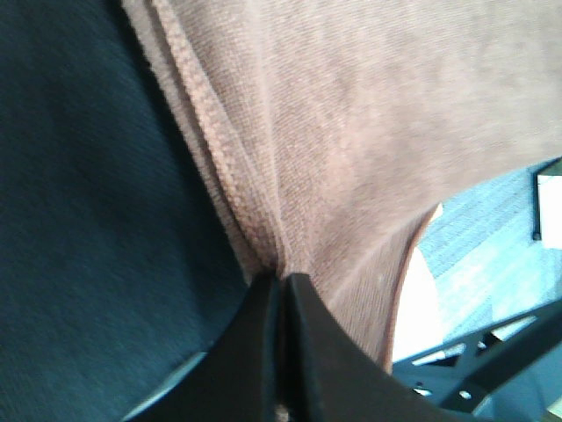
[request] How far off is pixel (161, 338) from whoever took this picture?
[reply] 6.0 in
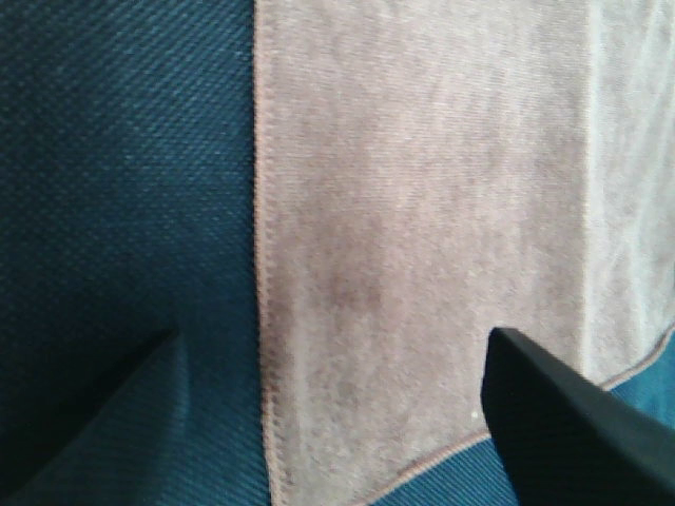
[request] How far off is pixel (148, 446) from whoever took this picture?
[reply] 3.8 in
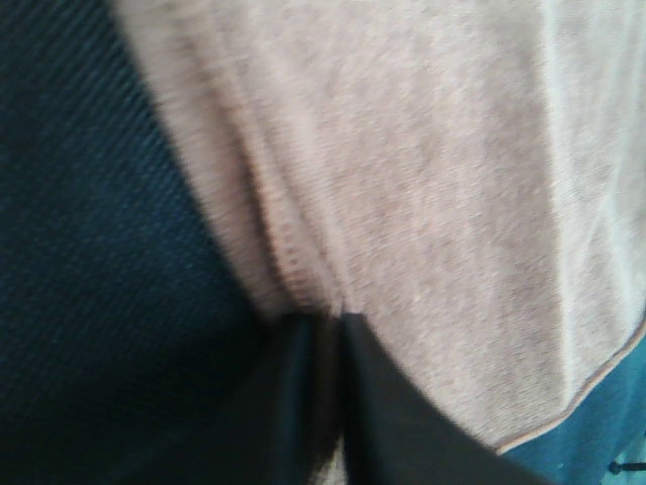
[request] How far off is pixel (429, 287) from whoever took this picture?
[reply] 5.8 in
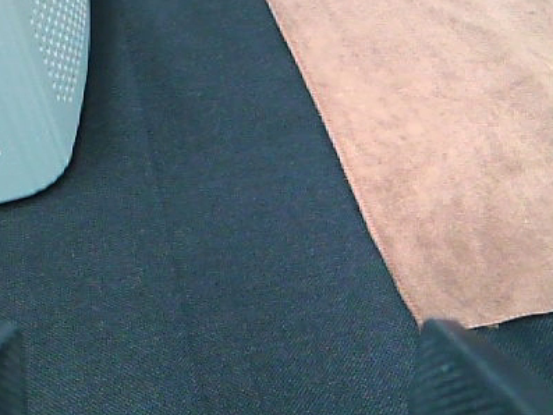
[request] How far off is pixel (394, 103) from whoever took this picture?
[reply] 19.9 in
